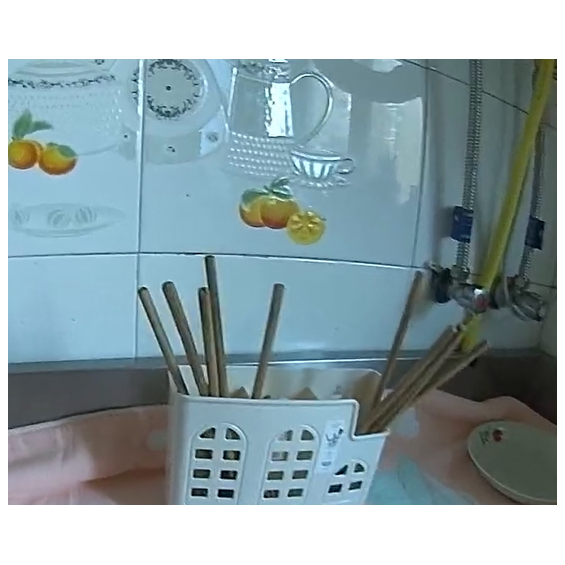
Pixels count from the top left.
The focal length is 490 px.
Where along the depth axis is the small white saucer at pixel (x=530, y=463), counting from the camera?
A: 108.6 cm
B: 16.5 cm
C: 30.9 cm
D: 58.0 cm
D: 58.0 cm
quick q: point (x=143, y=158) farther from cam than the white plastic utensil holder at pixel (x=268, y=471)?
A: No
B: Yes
B: Yes
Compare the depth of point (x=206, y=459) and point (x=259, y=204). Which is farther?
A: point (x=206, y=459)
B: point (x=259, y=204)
B: point (x=259, y=204)
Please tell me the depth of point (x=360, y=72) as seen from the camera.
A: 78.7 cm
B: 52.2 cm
B: 52.2 cm
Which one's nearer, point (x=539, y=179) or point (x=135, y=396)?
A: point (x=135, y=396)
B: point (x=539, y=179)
A: point (x=135, y=396)
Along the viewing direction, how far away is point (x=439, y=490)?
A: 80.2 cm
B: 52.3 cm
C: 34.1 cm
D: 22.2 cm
B: 52.3 cm
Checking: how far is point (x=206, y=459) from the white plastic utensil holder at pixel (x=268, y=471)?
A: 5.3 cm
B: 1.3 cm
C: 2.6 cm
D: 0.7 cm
A: 5.3 cm
